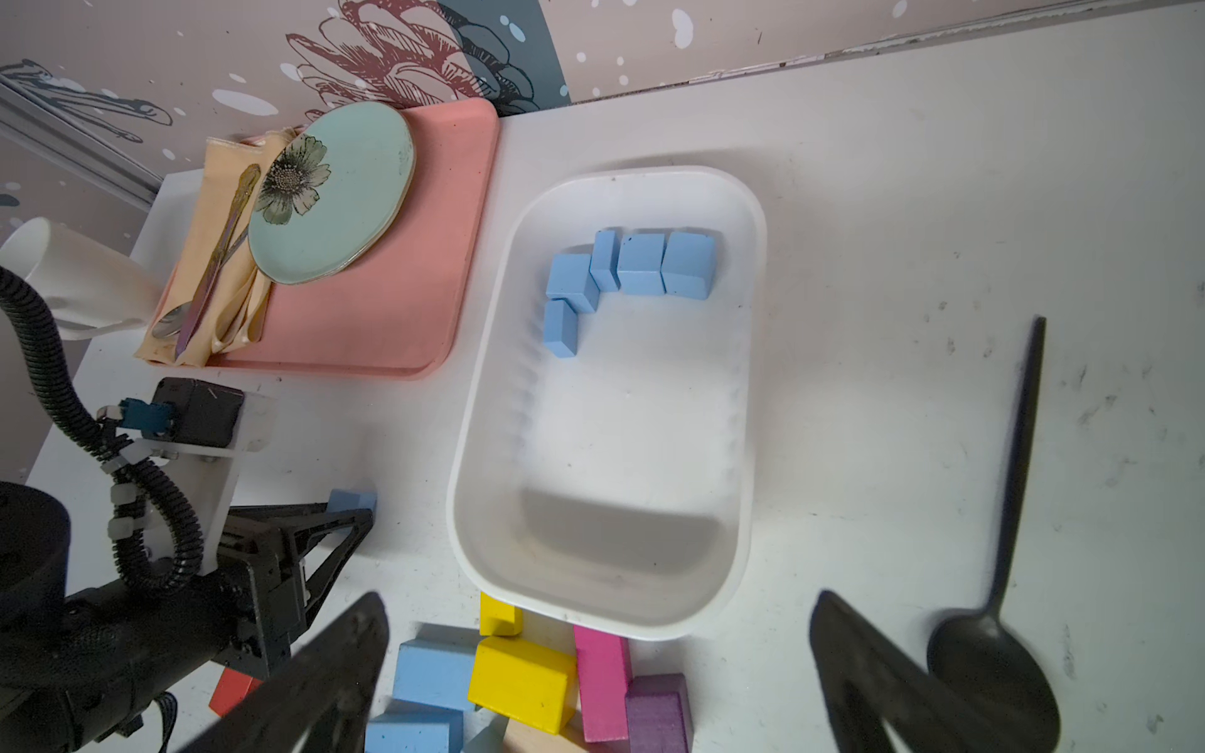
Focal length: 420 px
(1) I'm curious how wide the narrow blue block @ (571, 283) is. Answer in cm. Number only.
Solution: 3.4
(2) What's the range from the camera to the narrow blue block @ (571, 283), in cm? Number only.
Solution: 29.7
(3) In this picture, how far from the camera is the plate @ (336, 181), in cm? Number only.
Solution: 43.9
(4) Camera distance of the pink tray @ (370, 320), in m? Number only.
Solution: 0.381
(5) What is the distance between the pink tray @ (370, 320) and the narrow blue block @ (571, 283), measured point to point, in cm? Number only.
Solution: 20.5
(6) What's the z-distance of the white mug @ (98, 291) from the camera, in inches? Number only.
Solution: 16.3
